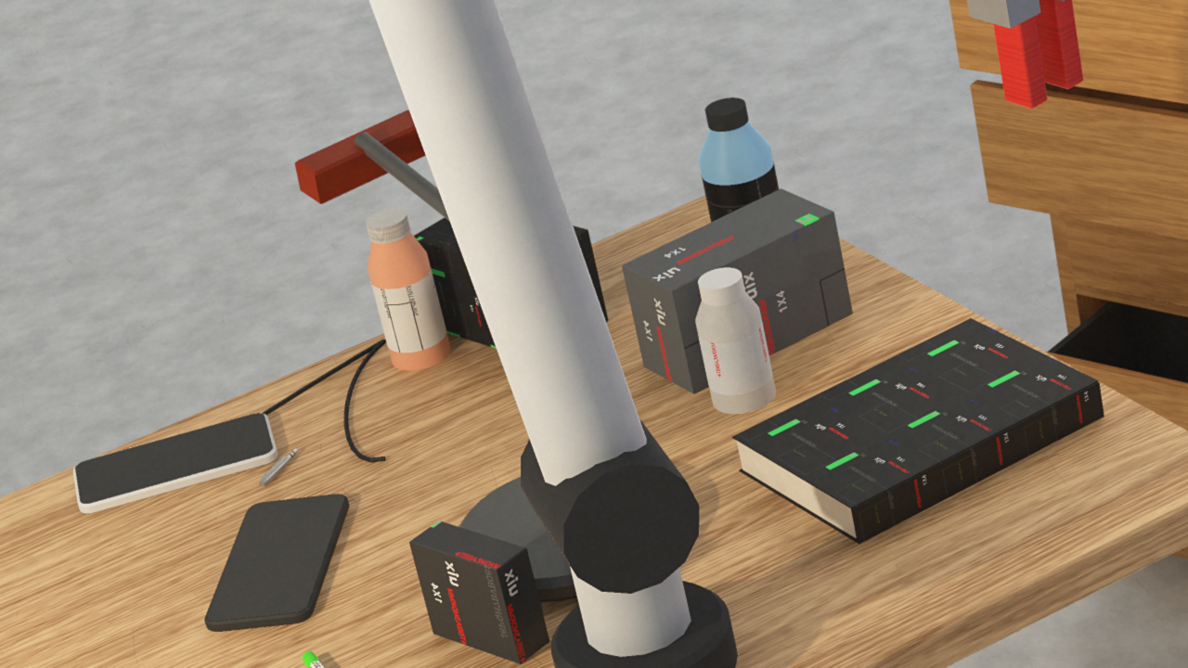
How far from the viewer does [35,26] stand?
5.515 meters

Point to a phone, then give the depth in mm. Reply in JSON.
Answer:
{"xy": [277, 563], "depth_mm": 2173}

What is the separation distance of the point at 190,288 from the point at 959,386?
8.054ft

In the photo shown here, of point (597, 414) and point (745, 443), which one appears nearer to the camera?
point (597, 414)

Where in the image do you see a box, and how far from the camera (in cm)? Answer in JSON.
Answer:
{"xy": [771, 267], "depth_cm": 228.3}

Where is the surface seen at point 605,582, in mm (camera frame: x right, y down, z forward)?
(7, 143, 1895)

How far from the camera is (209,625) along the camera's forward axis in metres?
2.126

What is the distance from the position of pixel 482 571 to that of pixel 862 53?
2819mm

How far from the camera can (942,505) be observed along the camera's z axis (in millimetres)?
2087

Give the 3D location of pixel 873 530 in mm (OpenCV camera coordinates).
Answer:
(176, 124, 2068)

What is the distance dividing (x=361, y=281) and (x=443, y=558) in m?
2.391

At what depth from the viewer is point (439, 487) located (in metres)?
2.236

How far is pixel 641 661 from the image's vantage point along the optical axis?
1934mm

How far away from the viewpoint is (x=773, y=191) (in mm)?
2407

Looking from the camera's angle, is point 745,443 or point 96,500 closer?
point 745,443

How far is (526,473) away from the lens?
76.40 inches

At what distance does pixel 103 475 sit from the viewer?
2.331m

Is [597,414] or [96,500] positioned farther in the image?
[96,500]

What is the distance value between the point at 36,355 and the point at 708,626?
8.452 feet
